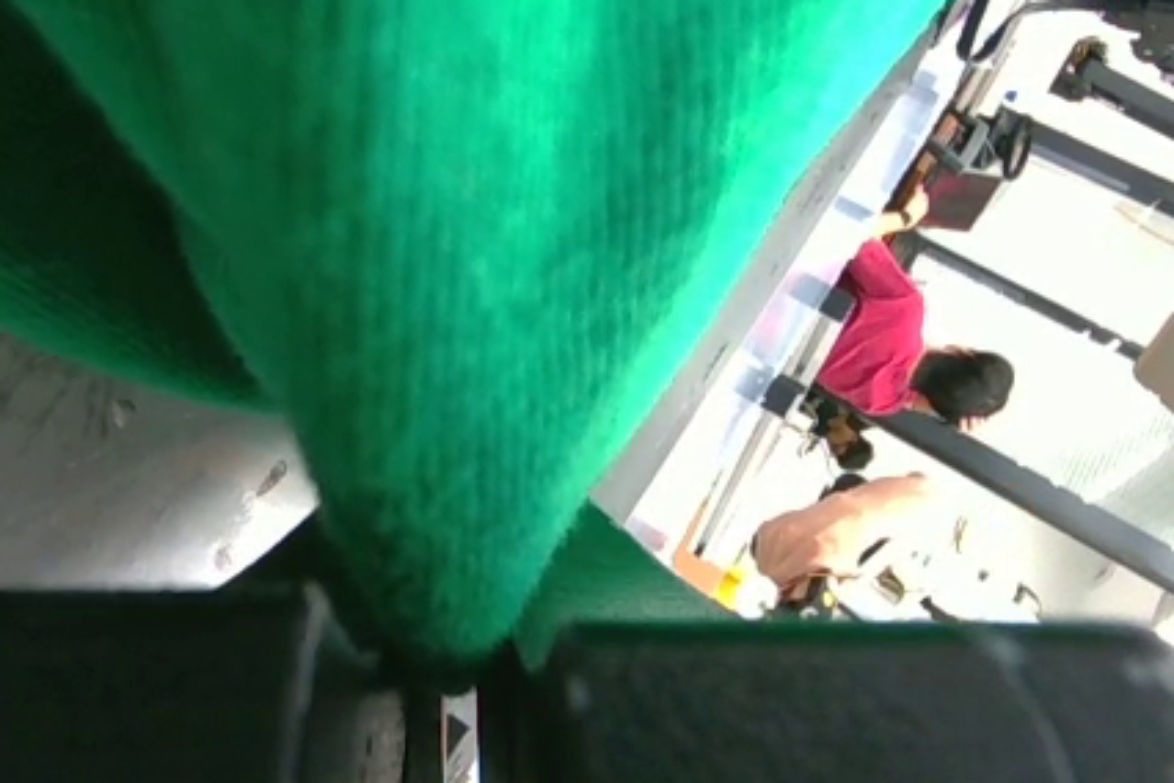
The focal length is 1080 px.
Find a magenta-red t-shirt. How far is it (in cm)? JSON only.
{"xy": [874, 357], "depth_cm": 258.3}
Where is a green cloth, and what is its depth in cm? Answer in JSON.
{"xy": [334, 17], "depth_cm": 5.0}
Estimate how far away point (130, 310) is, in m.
0.07
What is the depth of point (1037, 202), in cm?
359.5
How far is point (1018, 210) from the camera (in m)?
3.59
